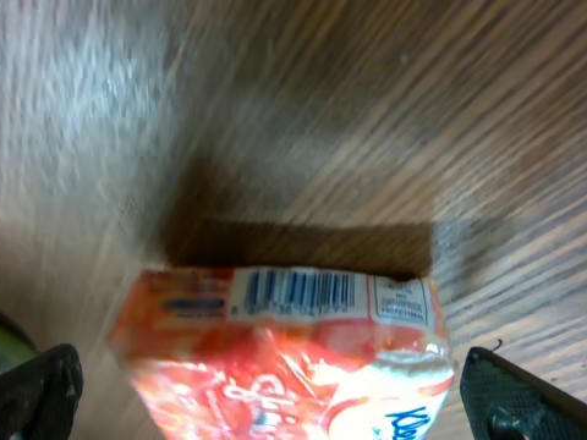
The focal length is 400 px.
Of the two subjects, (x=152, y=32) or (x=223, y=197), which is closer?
(x=152, y=32)

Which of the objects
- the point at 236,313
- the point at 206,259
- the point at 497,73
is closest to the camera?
the point at 497,73

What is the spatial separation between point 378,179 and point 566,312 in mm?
62

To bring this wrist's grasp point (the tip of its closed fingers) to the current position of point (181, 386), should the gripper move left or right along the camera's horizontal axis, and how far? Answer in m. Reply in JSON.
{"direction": "left", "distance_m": 0.019}

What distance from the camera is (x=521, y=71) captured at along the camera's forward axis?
6.3cm

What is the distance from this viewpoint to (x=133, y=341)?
0.273ft

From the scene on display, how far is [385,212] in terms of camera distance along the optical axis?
8.6 centimetres

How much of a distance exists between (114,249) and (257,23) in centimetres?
7.4

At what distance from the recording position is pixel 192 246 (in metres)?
0.102

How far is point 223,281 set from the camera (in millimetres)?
90

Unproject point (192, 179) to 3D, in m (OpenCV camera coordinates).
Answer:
(-0.022, -0.009, 0.086)

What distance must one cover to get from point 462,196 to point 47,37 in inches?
3.30

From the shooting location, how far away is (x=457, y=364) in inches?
4.87

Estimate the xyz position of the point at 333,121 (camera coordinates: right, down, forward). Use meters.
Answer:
(0.007, -0.018, 0.073)

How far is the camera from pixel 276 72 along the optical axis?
6.8 cm

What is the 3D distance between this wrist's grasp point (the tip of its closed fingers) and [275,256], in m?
0.026

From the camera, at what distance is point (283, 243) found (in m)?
0.097

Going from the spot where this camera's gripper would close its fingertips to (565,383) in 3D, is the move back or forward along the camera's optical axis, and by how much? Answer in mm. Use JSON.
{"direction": "forward", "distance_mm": 28}

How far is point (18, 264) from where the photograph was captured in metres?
0.120

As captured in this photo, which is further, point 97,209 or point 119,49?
point 97,209

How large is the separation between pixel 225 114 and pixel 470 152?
0.150 ft

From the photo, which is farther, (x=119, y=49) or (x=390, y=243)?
(x=390, y=243)

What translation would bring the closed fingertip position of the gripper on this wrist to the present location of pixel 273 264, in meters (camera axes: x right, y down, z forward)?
(0.000, -0.023, 0.008)

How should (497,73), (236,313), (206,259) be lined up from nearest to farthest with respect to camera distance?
(497,73), (236,313), (206,259)

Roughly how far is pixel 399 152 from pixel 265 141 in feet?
0.084

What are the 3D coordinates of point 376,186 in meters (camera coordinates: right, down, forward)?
(0.017, -0.007, 0.082)

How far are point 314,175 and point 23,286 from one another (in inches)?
4.38
